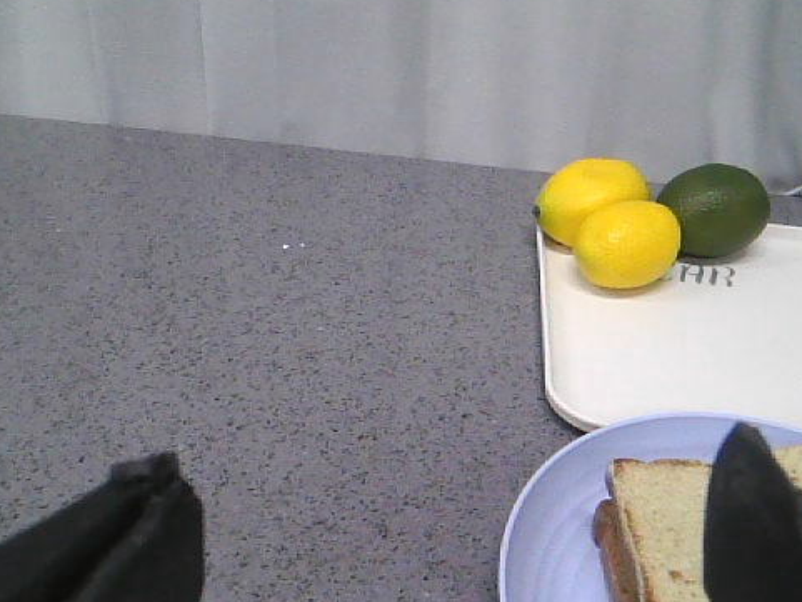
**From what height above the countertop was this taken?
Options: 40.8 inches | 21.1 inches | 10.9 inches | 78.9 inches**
10.9 inches

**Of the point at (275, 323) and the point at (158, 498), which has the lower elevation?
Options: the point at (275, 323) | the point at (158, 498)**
the point at (275, 323)

